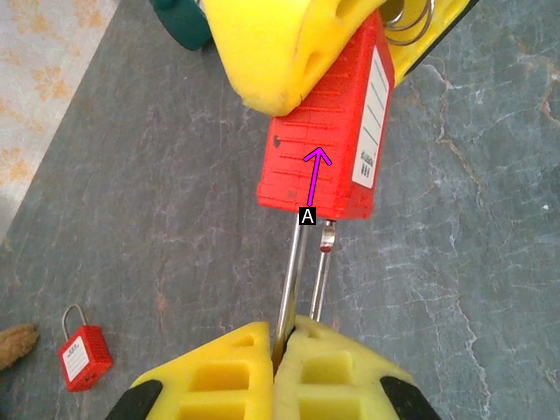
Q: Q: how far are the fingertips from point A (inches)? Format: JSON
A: {"value_in": 2.1}
